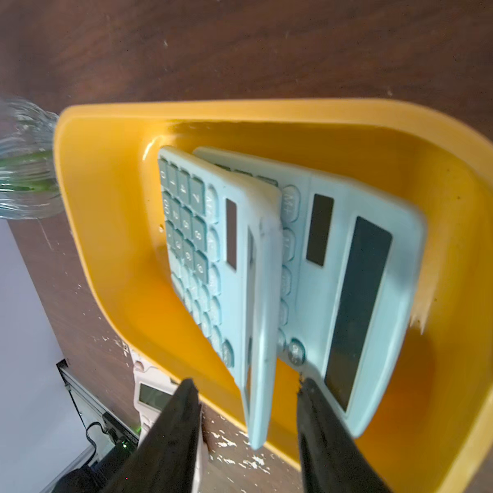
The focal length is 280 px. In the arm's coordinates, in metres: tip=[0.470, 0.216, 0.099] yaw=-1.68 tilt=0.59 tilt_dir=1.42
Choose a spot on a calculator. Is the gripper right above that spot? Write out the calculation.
Calculator: pixel (222, 226)
Going straight down, the gripper lands at: (267, 366)
Error right in the picture ≈ -0.042 m
Error up in the picture ≈ 0.035 m
Picture right, in the arm's axes = (cos(yaw), sin(yaw)) = (cos(-1.68), sin(-1.68)) = (-0.109, -0.994)
Picture up, in the arm's axes = (-sin(yaw), cos(yaw)) = (0.994, -0.109)
Move = error right * picture right + error up * picture up = -0.042 * (-0.109, -0.994) + 0.035 * (0.994, -0.109) = (0.039, 0.038) m
Target = tip + move = (0.470, 0.216) + (0.039, 0.038) = (0.509, 0.254) m
Distance to move = sqrt(0.039^2 + 0.038^2) = 0.054 m
Lined up (within 0.02 m)? 0.054 >= 0.02, so no
